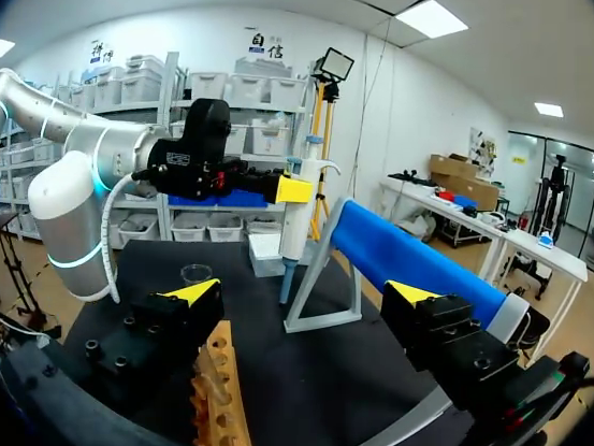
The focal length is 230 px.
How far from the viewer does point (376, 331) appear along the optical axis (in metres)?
0.415

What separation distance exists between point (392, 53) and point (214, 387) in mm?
3338

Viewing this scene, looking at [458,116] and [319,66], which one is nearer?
[319,66]

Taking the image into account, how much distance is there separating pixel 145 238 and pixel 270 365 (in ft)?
5.739

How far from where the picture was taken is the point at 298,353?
0.362 m

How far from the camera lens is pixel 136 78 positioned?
120.4cm

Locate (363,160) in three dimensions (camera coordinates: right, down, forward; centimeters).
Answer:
(79.9, -74.1, 256.5)

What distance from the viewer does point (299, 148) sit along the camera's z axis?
2147mm

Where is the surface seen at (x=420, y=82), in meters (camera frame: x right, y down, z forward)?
(1.737, -1.943, 2.379)

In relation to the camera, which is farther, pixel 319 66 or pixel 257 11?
pixel 257 11

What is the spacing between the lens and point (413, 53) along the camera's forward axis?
2188 millimetres

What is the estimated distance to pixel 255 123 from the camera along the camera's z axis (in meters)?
1.579

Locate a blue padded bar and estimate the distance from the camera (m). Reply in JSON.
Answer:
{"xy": [407, 264], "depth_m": 0.201}

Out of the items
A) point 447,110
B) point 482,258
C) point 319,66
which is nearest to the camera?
point 319,66

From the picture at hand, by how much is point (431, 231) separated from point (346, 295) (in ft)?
8.870

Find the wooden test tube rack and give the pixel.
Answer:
(219, 405)

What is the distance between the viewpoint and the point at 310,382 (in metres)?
0.303

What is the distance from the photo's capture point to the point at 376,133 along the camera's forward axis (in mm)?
2487

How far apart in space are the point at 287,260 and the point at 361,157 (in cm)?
252.4
